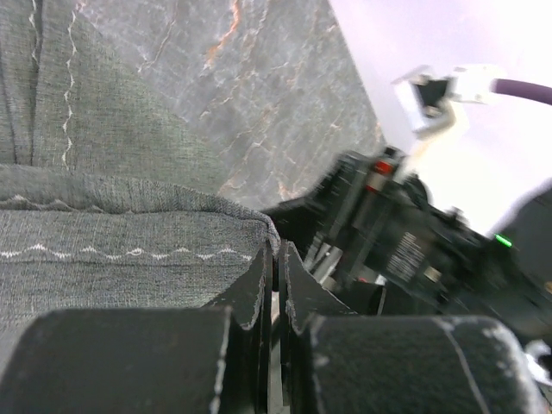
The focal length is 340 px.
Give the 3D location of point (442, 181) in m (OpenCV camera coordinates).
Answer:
(0.292, -0.048, 0.606)

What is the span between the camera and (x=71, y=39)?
0.26 meters

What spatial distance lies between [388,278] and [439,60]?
1.280ft

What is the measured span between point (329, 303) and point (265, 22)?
1.289 ft

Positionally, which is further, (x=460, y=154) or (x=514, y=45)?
(x=460, y=154)

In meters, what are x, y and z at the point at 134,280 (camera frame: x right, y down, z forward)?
(-0.072, 0.036, 0.165)

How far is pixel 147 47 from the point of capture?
0.30m

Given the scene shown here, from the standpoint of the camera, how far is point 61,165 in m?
0.25

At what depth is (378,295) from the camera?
0.39m

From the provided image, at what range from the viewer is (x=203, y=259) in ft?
0.54

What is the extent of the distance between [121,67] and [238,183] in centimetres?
14.9

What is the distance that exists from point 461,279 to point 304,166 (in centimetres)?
26.0

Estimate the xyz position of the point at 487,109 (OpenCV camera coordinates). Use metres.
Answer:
(0.300, -0.144, 0.485)

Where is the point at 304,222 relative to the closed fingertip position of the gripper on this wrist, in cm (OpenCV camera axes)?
(1.6, -0.9, 6.7)

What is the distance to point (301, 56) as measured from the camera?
17.00 inches

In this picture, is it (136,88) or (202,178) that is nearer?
(136,88)

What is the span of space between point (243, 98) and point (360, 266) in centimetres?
23.4

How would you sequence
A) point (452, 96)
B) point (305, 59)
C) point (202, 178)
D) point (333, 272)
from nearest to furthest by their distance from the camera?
point (452, 96) → point (333, 272) → point (202, 178) → point (305, 59)

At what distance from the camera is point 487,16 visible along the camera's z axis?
0.42 m

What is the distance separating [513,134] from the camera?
0.49m

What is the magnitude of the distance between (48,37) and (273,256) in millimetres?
254

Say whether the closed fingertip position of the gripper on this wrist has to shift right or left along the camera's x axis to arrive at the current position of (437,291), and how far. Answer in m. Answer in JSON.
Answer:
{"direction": "right", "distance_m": 0.097}

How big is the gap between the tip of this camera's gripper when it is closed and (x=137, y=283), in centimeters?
7.3

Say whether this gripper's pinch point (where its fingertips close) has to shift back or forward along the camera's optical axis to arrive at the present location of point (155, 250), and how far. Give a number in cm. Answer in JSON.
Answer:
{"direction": "forward", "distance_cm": 2.0}

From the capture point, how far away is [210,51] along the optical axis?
34.0 centimetres

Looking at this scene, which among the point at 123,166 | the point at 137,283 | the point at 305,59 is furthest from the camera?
the point at 305,59

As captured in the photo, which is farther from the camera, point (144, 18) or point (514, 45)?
point (514, 45)
